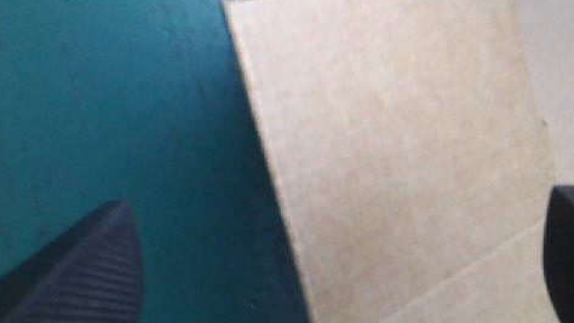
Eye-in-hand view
**Say the move that gets the fingers lined up with the box at (468, 34). A rough figure will do. Tell me briefly.**
You'd go 0.04 metres right and 0.02 metres up.

**Depth of the box at (468, 34) from the viewer? A rough figure will do. Tell me briefly.**
The depth is 0.17 metres.

